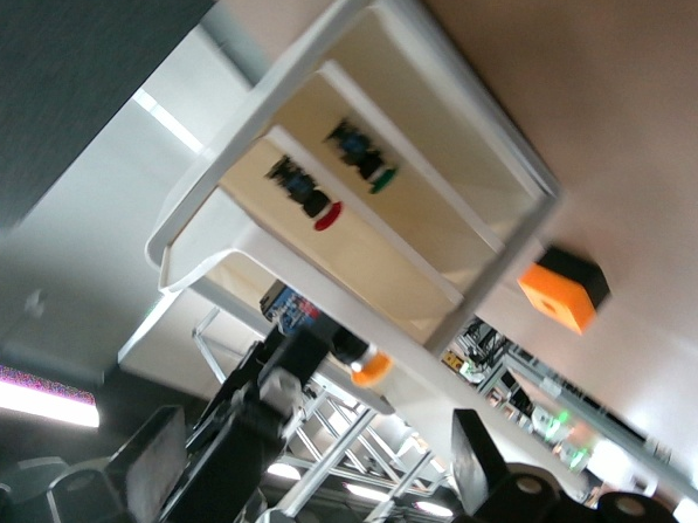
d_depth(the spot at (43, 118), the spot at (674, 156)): 1.938 m
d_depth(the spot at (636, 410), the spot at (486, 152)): 0.562 m
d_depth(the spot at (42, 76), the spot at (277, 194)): 1.718 m
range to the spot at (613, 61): 0.283 m
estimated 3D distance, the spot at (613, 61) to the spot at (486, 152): 0.165 m
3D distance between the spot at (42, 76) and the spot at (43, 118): 0.202 m
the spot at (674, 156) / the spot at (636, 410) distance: 0.903 m
